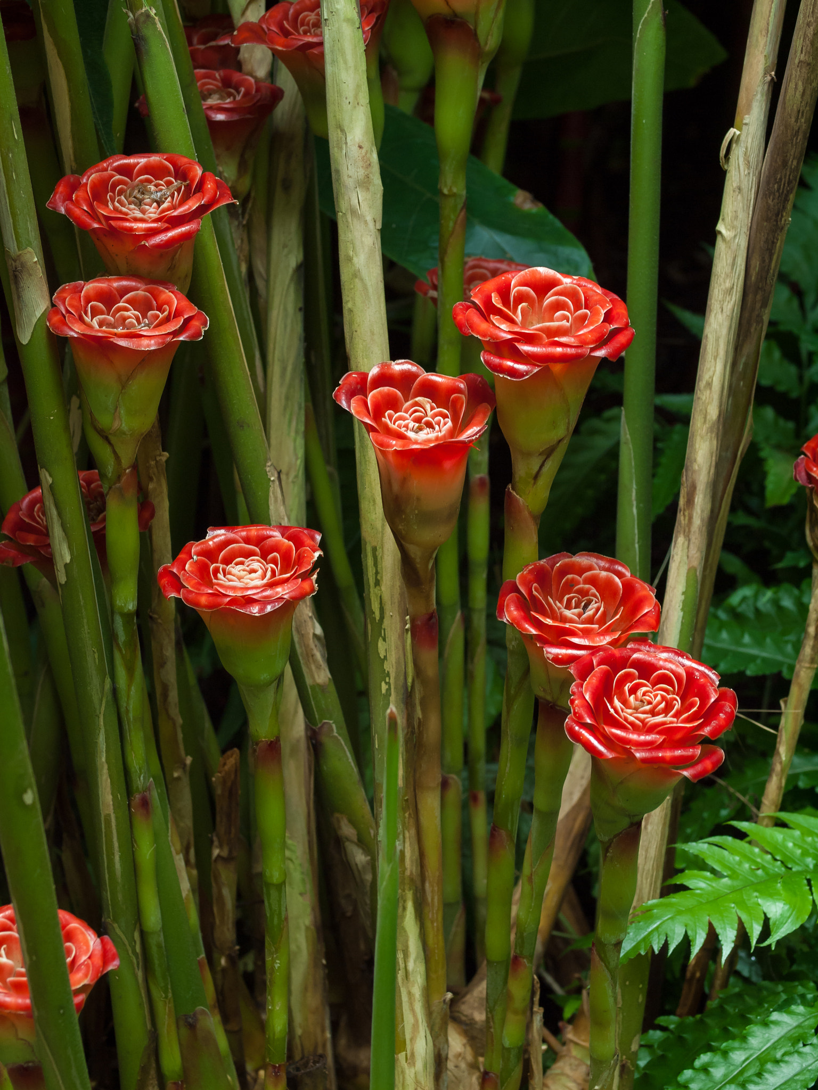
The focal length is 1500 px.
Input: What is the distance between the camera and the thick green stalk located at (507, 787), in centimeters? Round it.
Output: The depth is 77 centimeters.
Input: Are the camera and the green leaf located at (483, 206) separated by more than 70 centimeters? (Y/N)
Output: Y
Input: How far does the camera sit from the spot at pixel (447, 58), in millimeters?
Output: It's 769 millimeters away.
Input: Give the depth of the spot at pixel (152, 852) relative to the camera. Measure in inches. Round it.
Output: I'd estimate 30 inches.
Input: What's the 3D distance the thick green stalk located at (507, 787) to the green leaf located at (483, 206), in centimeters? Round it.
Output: Approximately 44 centimeters.
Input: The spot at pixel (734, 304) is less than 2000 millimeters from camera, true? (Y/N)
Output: Y
